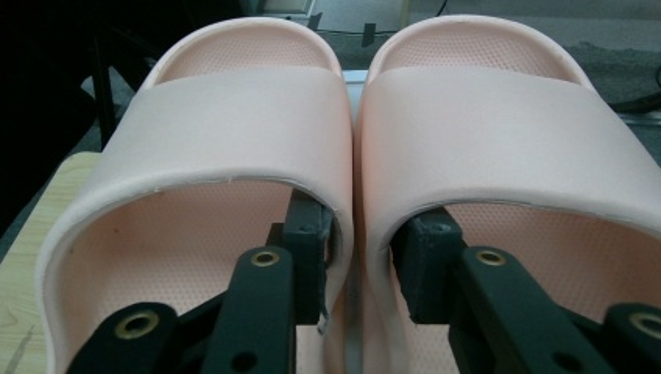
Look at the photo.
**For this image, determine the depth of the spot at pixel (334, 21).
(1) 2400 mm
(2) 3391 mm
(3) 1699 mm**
3

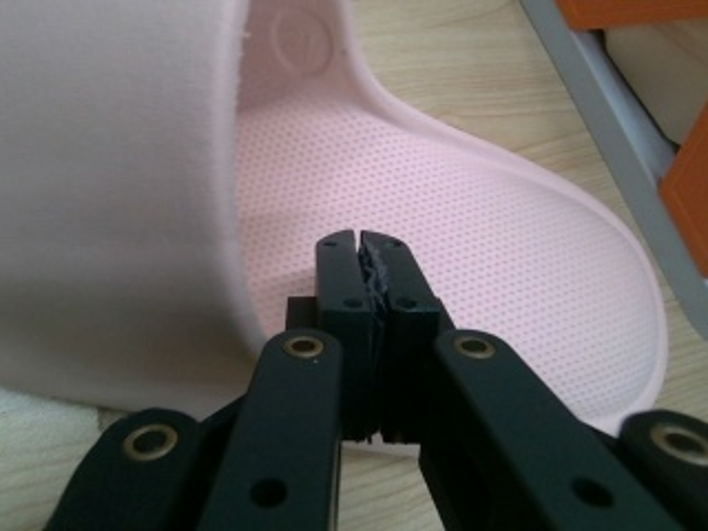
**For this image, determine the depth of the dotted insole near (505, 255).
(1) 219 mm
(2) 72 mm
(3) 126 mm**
3

